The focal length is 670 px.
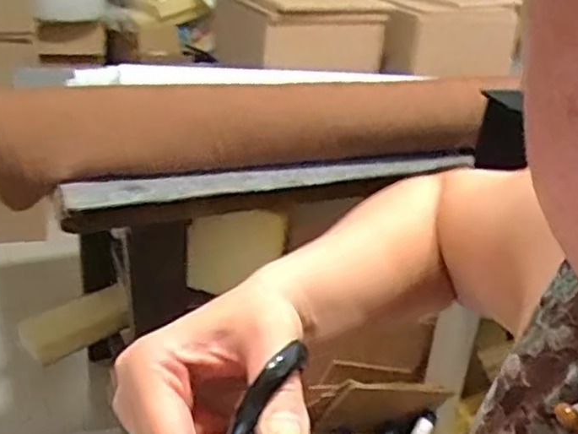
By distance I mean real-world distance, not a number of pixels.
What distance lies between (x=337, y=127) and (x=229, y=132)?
0.176 meters

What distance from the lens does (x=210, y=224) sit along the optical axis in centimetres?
114.2

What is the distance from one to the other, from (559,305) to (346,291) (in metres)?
0.144

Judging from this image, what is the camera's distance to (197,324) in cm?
29.2

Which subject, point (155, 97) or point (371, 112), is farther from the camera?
point (371, 112)

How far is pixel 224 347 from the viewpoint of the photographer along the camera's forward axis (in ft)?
0.917

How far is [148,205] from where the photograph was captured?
2.965ft

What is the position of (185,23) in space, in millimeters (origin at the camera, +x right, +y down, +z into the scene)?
(-372, -694, 2398)

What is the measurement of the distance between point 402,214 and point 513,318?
0.118 metres

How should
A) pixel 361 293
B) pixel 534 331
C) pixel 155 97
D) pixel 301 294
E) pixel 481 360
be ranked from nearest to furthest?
pixel 534 331 < pixel 301 294 < pixel 361 293 < pixel 155 97 < pixel 481 360

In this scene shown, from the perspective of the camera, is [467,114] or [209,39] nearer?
[467,114]

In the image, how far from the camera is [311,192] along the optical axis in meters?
1.033

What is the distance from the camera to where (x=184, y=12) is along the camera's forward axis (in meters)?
2.353

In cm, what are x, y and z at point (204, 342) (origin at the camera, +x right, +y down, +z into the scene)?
(-3.6, 5.3, 28.5)

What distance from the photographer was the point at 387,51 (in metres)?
1.387

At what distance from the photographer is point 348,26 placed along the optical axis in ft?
4.542

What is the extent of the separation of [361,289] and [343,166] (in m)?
0.671

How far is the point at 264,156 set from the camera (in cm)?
106.3

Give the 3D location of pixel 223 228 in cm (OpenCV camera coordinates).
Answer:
(-11.5, 2.0, 116.7)

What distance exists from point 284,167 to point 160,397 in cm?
76.7

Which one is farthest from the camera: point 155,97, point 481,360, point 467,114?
point 481,360

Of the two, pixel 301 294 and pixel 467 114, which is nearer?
pixel 301 294

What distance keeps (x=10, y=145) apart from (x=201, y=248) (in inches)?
15.04
